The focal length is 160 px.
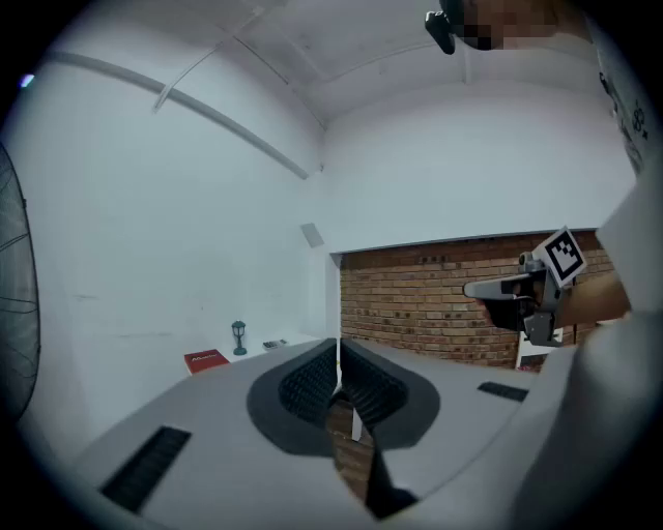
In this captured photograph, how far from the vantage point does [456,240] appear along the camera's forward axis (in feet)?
3.119

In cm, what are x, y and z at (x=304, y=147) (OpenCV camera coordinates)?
(-28.9, -111.9, 130.5)

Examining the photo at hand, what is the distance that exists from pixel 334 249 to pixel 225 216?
2.750 ft

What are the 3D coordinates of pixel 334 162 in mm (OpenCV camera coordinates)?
(3, -1039, 1452)

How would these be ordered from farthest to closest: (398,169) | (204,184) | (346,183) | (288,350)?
(346,183) → (398,169) → (204,184) → (288,350)

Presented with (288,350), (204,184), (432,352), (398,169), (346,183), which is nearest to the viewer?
(288,350)

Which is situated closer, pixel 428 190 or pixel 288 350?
pixel 288 350

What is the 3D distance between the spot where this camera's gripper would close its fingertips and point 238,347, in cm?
90.5

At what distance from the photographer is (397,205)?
42.10 inches

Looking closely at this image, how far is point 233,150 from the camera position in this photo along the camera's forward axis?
79.3cm

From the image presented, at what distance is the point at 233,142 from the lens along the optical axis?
78.7 cm

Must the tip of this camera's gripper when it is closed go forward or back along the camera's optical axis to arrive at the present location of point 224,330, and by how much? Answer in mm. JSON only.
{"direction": "forward", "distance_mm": 591}

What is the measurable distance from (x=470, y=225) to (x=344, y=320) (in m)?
1.228

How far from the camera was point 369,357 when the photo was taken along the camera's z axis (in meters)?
0.078

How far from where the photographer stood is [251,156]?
0.910 metres

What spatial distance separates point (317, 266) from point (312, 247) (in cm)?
18.6

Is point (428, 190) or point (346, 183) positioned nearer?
point (428, 190)

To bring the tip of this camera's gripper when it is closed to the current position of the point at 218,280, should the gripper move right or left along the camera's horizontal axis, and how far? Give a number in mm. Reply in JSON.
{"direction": "left", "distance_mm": 621}

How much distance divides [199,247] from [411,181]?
142.0cm

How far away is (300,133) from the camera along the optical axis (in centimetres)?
127.4

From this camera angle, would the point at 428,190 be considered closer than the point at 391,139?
Yes

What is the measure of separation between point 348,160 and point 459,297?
1503mm

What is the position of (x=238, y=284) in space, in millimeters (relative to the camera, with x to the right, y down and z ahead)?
(-547, 126, 816)

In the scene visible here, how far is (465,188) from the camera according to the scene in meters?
0.819

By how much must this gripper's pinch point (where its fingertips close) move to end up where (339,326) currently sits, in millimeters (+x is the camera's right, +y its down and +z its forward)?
(42, 536, 1257)

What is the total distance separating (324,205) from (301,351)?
1.393m

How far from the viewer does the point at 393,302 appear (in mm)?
1154
